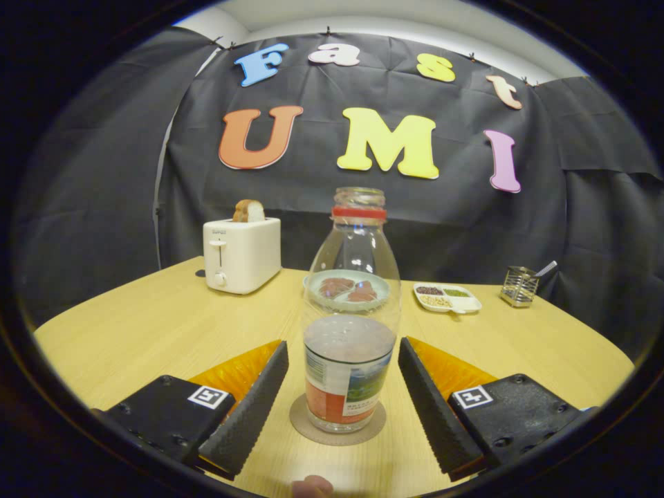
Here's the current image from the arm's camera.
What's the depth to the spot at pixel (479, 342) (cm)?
26.6 cm
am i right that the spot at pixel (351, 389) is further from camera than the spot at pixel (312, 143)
no
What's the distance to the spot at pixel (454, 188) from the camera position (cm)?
67.3 cm
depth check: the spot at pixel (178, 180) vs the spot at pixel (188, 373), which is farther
the spot at pixel (178, 180)
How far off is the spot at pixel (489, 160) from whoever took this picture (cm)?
64.9 cm
